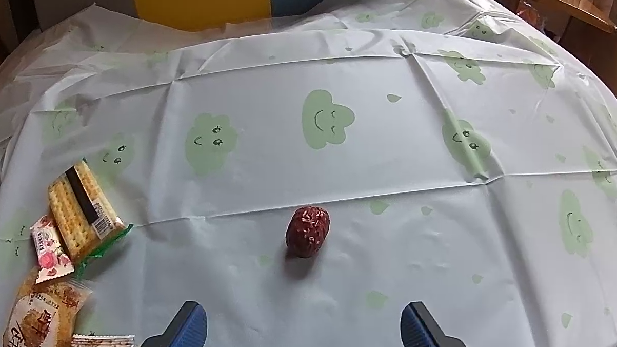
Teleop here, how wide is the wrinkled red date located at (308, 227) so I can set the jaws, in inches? 1
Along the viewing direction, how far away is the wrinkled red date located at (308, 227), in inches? 7
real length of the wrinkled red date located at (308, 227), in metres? 0.03
